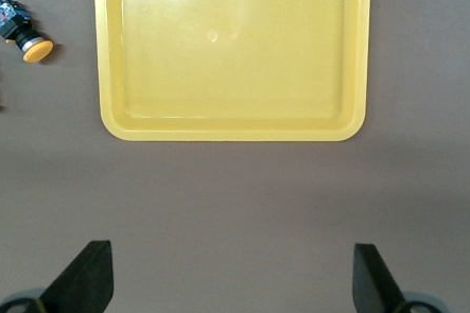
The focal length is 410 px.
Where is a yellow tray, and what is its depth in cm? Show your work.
Location: (231, 24)
Edges: (97, 31), (367, 31)
Size in the image = 367 − 97 = 270 px
Actual size ≈ 33.6 cm
Depth = focal length × actual size / size in the image = 410 × 33.6 / 270 = 51.0 cm
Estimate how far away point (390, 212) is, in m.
0.566
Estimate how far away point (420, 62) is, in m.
0.538
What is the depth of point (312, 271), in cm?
57.8
